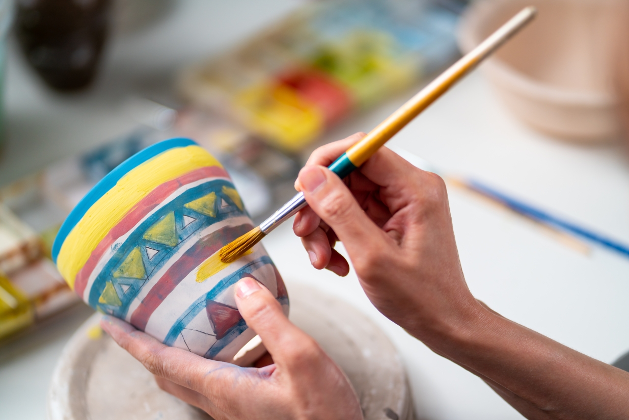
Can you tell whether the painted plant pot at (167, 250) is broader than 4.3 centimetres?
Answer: Yes
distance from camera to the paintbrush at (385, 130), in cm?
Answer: 38.1 centimetres
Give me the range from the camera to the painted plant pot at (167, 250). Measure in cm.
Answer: 39.9 centimetres
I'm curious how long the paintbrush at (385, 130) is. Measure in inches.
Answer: 6.9 inches
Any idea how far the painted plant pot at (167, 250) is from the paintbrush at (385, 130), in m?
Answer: 0.111 metres
